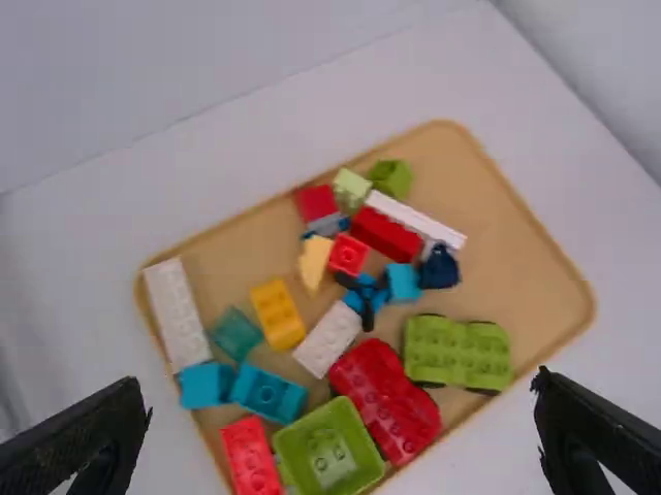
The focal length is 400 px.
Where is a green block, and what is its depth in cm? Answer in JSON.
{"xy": [326, 451], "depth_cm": 31.4}
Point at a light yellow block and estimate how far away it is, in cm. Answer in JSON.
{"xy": [317, 246], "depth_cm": 36.1}
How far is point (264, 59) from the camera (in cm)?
42.1
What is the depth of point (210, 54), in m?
0.378
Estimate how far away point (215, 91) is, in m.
0.422
